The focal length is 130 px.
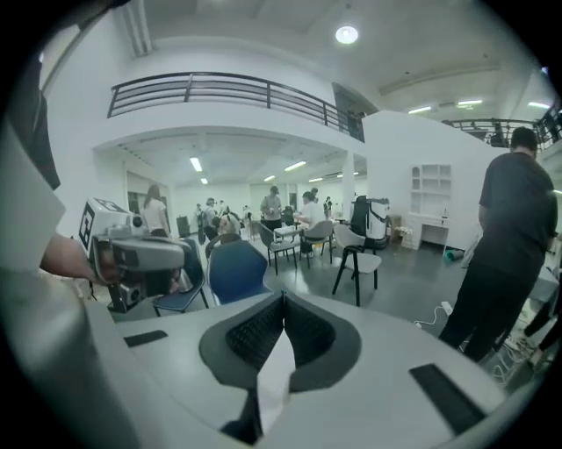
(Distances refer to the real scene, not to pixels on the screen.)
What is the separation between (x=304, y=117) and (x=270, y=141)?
3.526 ft

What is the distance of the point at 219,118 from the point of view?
179.5 cm

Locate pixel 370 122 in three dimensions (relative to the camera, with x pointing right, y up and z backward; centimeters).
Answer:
(291.8, 355.3, -327.4)

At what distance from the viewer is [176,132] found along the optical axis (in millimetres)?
1716

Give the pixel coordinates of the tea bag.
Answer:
(277, 378)

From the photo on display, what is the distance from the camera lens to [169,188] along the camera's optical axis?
4.913 m

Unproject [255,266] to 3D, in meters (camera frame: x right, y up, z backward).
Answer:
(-0.218, -0.299, -1.005)

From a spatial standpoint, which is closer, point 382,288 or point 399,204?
point 382,288

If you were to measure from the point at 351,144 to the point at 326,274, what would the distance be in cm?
375.5

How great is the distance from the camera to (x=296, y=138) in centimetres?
267.2

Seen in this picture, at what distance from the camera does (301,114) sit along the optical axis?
108.97 inches

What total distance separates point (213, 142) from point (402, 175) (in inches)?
203.04

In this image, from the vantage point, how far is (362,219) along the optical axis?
8.899ft

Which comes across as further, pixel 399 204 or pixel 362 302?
pixel 399 204

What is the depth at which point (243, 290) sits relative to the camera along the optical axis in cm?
96.4

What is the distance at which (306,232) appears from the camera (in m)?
2.121

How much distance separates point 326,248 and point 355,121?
187.38 inches

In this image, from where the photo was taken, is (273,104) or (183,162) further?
(183,162)
